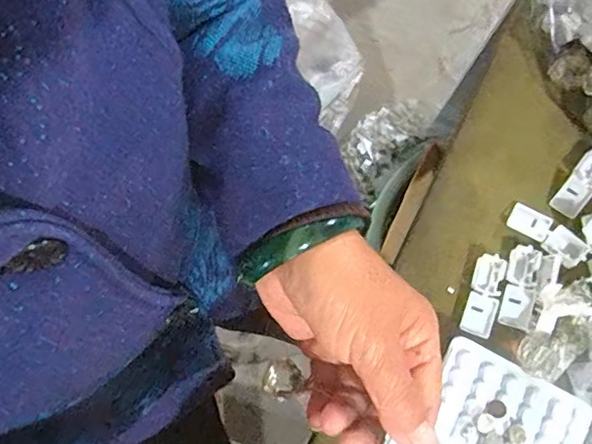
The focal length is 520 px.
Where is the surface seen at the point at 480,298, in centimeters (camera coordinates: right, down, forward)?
(12.5, 5.2, 35.3)

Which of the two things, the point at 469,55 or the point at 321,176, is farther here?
the point at 469,55

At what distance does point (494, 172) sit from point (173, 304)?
24.7cm

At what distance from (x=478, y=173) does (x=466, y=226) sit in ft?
0.134

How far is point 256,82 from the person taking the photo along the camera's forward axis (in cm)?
26.6

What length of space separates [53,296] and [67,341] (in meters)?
0.028

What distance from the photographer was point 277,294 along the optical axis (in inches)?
10.48

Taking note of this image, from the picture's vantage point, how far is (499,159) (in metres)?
0.383

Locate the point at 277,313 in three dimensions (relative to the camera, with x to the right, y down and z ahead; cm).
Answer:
(-1.0, 4.9, 27.9)

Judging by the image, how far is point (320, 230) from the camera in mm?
243

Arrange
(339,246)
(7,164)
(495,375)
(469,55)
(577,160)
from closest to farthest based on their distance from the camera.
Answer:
(7,164) → (339,246) → (495,375) → (577,160) → (469,55)

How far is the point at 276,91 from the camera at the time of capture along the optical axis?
0.263 metres

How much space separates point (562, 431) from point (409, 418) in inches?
6.00

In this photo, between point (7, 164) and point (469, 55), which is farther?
point (469, 55)

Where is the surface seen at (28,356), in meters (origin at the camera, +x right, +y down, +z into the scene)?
(-0.115, 0.058, 0.226)

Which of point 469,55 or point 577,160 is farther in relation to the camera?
point 469,55

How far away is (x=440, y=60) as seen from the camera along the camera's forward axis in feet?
3.822

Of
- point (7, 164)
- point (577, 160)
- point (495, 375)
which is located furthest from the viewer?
point (577, 160)

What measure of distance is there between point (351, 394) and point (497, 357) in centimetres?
11.7

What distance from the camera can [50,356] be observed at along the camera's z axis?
0.765 ft

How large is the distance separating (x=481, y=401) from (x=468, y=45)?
1020mm

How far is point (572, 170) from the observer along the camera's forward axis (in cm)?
37.6

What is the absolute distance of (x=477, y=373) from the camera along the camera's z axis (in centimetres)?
33.2
